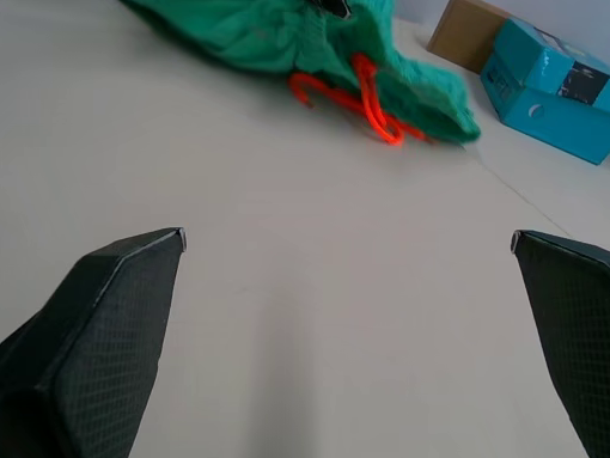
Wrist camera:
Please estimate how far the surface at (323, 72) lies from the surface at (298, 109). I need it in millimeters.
The distance from the surface at (323, 72) to the surface at (298, 109) is 38 mm.

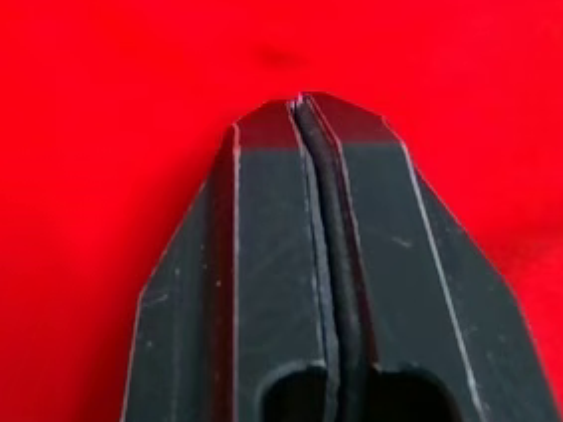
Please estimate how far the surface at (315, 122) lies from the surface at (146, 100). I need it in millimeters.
The distance from the surface at (315, 122) to the surface at (146, 100) is 26 mm.

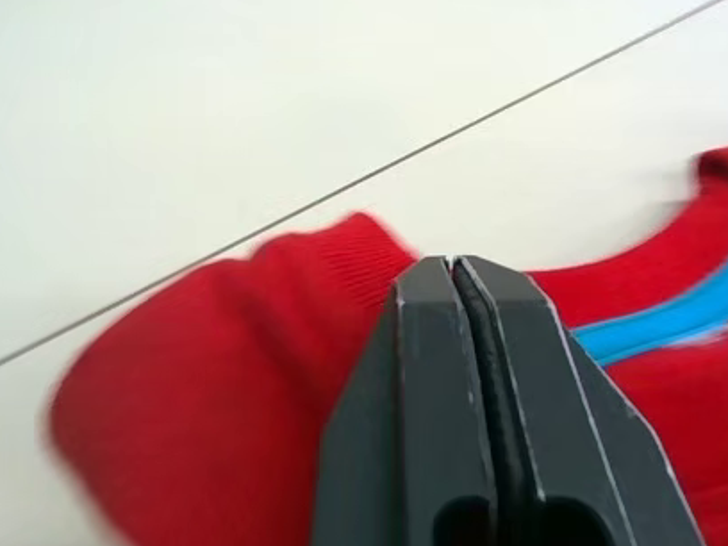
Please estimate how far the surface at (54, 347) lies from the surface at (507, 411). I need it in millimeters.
The distance from the surface at (54, 347) to the surface at (507, 411) is 109 mm.

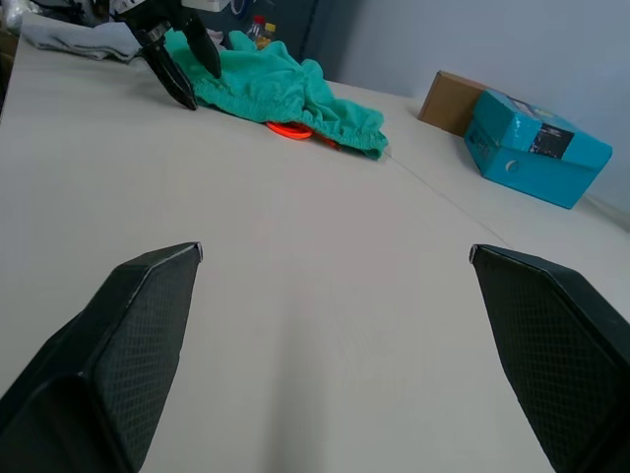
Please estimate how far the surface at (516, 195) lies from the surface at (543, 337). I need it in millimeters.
The distance from the surface at (516, 195) to the surface at (543, 337) is 494 mm.

